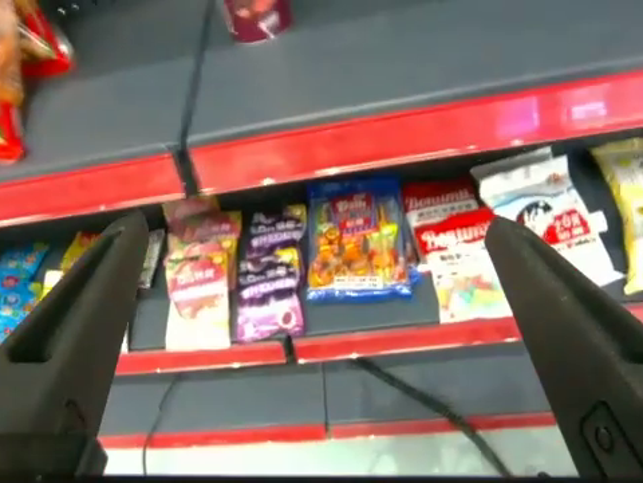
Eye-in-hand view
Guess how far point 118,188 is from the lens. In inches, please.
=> 14.7 in
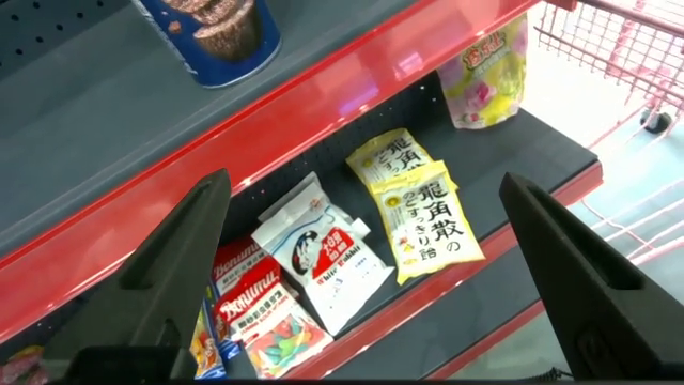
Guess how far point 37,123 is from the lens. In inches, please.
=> 11.2 in
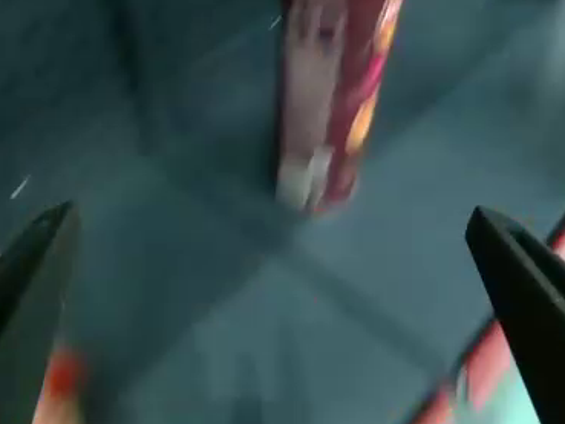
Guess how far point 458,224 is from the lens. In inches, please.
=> 15.4 in
